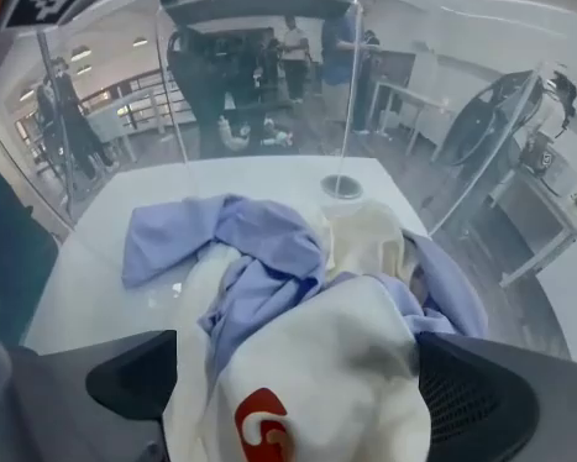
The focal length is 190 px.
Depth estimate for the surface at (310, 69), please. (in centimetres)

approximately 50.3 cm

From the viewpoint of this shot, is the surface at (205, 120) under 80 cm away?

yes

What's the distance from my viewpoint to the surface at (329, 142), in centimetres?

approximately 67.1 cm

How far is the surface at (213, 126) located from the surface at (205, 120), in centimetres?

approximately 3.5 cm

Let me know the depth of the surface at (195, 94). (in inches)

approximately 20.6 in

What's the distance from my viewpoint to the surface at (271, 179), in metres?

approximately 0.551 m

